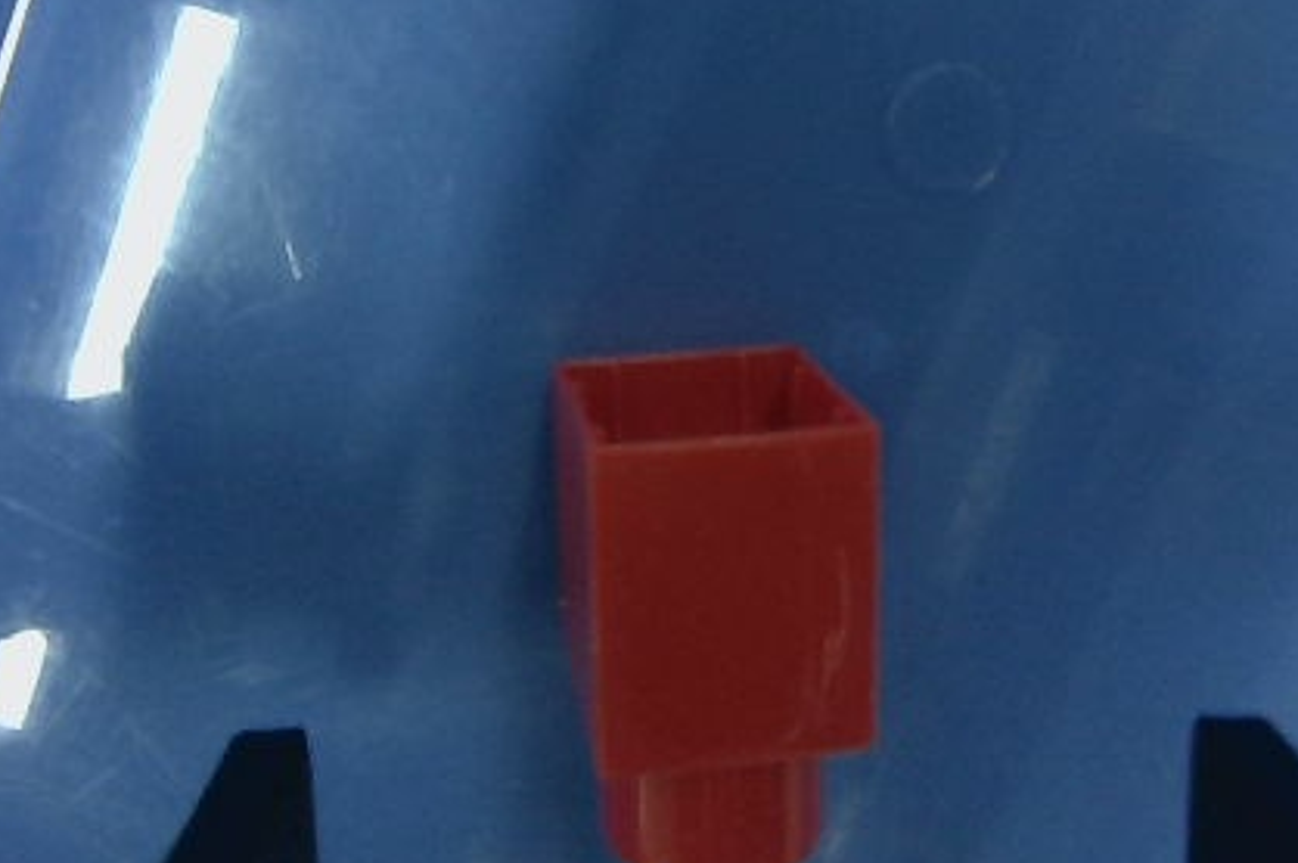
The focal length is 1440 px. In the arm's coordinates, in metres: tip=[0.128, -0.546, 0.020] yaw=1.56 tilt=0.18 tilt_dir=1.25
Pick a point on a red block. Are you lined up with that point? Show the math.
Red block: pixel (725, 591)
Spot straight below the gripper: (741, 754)
Error right in the picture ≈ -0.002 m
Error up in the picture ≈ 0.022 m
Picture right, in the arm's axes = (cos(yaw), sin(yaw)) = (cos(1.56), sin(1.56)) = (0.011, 1.000)
Picture up, in the arm's axes = (-sin(yaw), cos(yaw)) = (-1.000, 0.011)
Move = error right * picture right + error up * picture up = -0.002 * (0.011, 1.000) + 0.022 * (-1.000, 0.011) = (-0.022, -0.002) m
Goal = tip + move = (0.128, -0.546) + (-0.022, -0.002) = (0.106, -0.548) m
Length of the move = sqrt((-0.022)^2 + (-0.002)^2) = 0.022 m
Lined up (within 0.02 m)? 0.022 >= 0.02, so no
